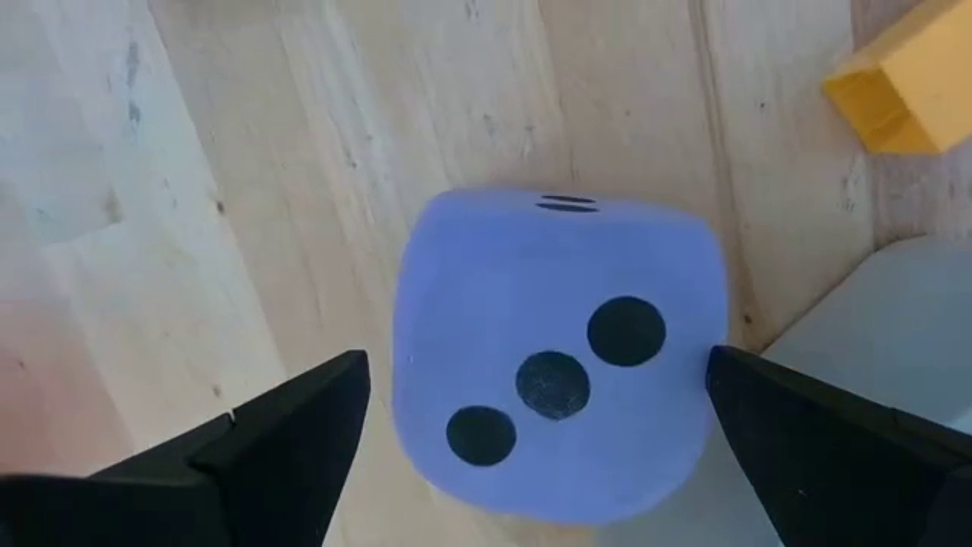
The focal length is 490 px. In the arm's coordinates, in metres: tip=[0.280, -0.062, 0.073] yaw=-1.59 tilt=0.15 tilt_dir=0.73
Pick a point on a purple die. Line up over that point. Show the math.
Purple die: pixel (555, 386)
Going straight down, the gripper lands at: (535, 362)
Gap right in the picture ≈ 0.005 m
Gap up in the picture ≈ -0.006 m
Picture right, in the arm's axes = (cos(yaw), sin(yaw)) = (cos(-1.59), sin(-1.59)) = (-0.019, -1.000)
Picture up, in the arm's axes = (-sin(yaw), cos(yaw)) = (1.000, -0.019)
Move = gap right · picture right + gap up · picture up = 0.005 · (-0.019, -1.000) + (-0.006) · (1.000, -0.019) = (-0.006, -0.005) m
Target = tip + move = (0.280, -0.062) + (-0.006, -0.005) = (0.274, -0.067) m
Length of the move = √((-0.006)² + (-0.005)²) = 0.008 m
Lined up before moving (within 0.02 m)? 0.008 < 0.02, so yes
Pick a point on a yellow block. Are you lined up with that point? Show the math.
Yellow block: pixel (910, 91)
Going straight down, the gripper lands at: (535, 362)
Gap right in the picture ≈ 0.099 m
Gap up in the picture ≈ 0.062 m
Picture right, in the arm's axes = (cos(yaw), sin(yaw)) = (cos(-1.59), sin(-1.59)) = (-0.019, -1.000)
Picture up, in the arm's axes = (-sin(yaw), cos(yaw)) = (1.000, -0.019)
Move = gap right · picture right + gap up · picture up = 0.099 · (-0.019, -1.000) + 0.062 · (1.000, -0.019) = (0.060, -0.100) m
Target = tip + move = (0.280, -0.062) + (0.060, -0.100) = (0.340, -0.162) m
Length of the move = √(0.060² + (-0.100)²) = 0.117 m
Lined up (within 0.02 m)? 0.117 ≥ 0.02, so no
